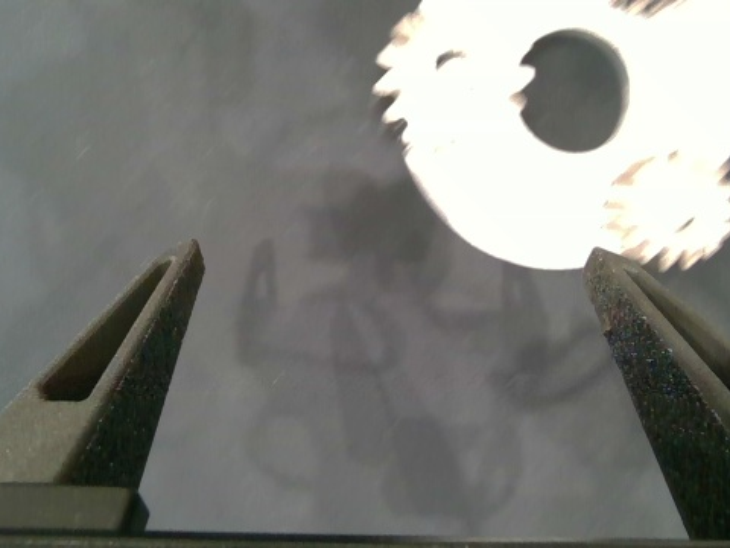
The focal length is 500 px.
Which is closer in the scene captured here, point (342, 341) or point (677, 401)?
point (677, 401)

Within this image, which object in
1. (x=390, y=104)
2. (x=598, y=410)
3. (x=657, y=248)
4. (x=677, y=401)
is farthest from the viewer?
(x=598, y=410)

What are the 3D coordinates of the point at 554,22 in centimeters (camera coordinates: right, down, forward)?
(7.5, -10.0, 19.7)

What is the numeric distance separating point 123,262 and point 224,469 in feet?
0.340

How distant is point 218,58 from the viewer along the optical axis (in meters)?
0.200

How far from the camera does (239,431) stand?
0.222 m

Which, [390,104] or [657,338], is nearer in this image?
[657,338]

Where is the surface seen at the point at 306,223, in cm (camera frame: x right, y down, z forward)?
(-2.5, -2.2, 21.0)

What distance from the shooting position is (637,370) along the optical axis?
0.102 metres

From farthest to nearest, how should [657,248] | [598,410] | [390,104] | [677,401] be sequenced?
[598,410], [390,104], [657,248], [677,401]

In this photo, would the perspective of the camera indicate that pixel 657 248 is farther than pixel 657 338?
Yes

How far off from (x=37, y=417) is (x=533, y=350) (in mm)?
194

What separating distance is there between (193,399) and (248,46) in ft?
0.503

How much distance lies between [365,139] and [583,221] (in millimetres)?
98

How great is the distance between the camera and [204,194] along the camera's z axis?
0.207 metres

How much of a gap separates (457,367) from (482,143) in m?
0.097

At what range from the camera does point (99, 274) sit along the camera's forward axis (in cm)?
21.0

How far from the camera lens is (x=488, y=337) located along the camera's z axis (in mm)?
219

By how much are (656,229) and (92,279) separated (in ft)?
0.746

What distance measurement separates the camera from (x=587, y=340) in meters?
0.221

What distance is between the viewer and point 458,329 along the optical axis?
21.9 centimetres

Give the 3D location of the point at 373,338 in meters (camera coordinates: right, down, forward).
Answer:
(0.004, 0.028, 0.218)

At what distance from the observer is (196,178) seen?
20.6 cm
